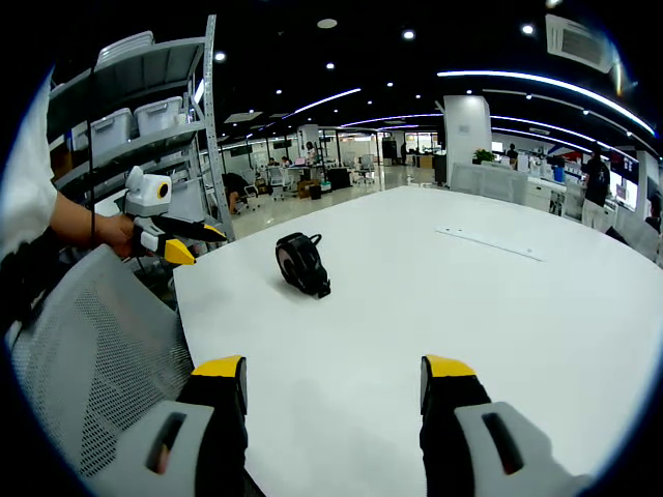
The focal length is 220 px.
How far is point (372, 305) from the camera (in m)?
0.296
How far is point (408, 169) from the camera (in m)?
5.123
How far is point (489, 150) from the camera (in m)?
3.766
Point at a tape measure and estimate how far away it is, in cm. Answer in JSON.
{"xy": [297, 258], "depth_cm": 31.8}
